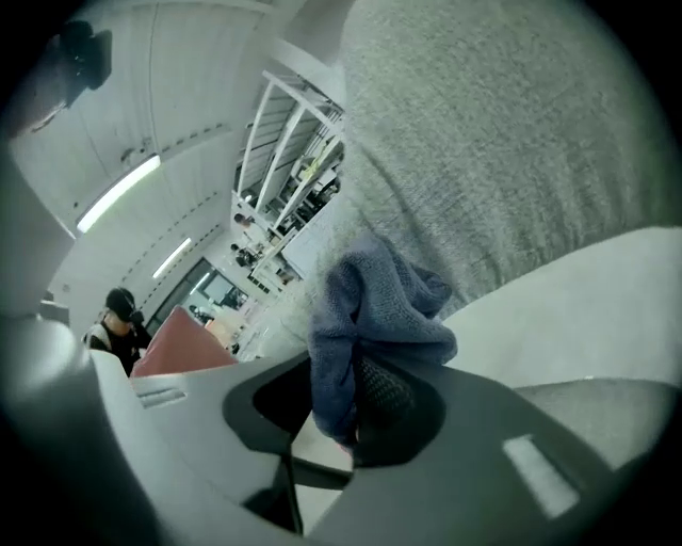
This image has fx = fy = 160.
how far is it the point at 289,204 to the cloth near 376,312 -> 7.2 ft.
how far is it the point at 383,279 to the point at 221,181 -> 14.1 ft.
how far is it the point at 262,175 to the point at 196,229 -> 9.1 ft.
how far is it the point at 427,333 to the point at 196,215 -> 15.7 ft.
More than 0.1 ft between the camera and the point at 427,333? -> Yes.
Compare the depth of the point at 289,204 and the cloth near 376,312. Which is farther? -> The point at 289,204.
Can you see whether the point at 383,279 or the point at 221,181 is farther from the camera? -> The point at 221,181.
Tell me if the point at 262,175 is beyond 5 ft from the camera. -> Yes.
